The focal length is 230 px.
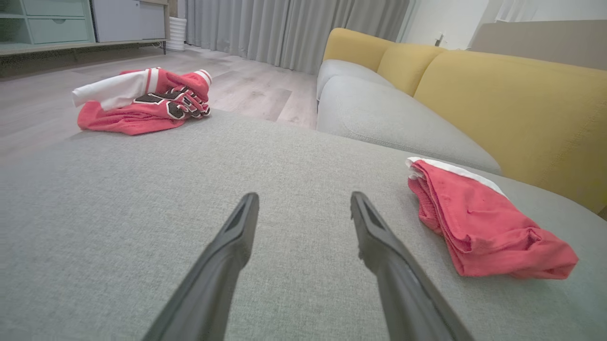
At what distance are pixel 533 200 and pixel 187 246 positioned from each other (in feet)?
1.91

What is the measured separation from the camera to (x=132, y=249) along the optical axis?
7.27 inches

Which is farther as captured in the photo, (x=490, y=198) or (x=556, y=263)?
(x=490, y=198)

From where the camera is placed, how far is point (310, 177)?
0.31 metres

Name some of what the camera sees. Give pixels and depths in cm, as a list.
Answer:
- garment [483, 222]: 25.1 cm

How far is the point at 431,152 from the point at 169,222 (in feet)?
2.25

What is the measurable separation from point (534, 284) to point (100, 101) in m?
0.60

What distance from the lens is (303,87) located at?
2585 millimetres

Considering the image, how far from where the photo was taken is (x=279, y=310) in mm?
174

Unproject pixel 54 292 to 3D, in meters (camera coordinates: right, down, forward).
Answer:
(-0.176, 0.079, 0.152)

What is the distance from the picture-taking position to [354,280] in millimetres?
203

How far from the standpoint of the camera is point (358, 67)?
7.063ft

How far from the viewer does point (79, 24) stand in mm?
1459

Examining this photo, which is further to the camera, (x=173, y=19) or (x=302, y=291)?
(x=173, y=19)

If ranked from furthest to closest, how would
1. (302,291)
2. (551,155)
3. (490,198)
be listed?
(551,155), (490,198), (302,291)

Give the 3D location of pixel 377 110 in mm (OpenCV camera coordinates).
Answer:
(262, -253, 821)

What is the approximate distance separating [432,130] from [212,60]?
2.82 meters

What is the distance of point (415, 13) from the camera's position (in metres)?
2.71
